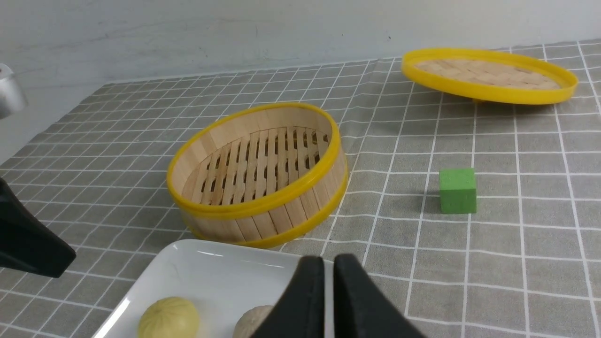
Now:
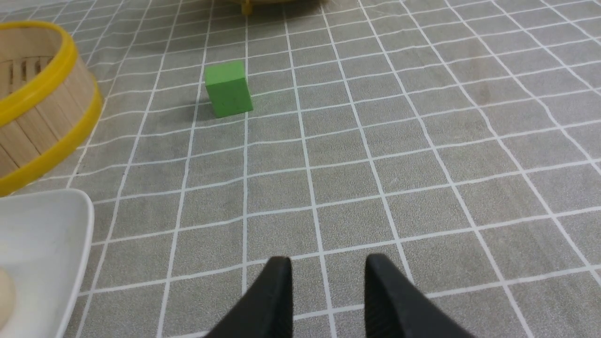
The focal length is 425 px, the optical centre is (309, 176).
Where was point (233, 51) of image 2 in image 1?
[460, 143]
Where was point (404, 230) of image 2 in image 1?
out of view
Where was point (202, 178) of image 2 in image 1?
[427, 273]
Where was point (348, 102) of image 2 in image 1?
[574, 226]
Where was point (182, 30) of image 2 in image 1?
[414, 112]
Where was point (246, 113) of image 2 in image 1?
[469, 215]
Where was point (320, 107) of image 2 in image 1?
[544, 226]
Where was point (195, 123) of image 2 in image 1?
[422, 214]
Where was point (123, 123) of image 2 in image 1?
[364, 200]
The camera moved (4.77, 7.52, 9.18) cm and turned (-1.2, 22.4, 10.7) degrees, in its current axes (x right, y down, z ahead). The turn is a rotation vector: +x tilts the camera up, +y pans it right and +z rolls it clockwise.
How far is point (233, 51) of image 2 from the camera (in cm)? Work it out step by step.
In image 1: (460, 143)
Lens distortion: small
Without the rotation = (460, 143) rotated by (1.2, -22.4, -10.7) degrees = (280, 125)
Shift in y = 125 - 51 = 74 px
Pixels from centre = 125 - 176 = -51 px
Depth = (focal length * move down - pixels from centre * move ahead) / shift = (425 * 7.52 - (-51) * 9.18) / 74 = (3196 - (-468.18)) / 74 = 3664.18 / 74 = 49.5 cm
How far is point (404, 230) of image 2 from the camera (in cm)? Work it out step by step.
In image 1: out of view, so can't triangulate
Estimated depth: about 27.6 cm
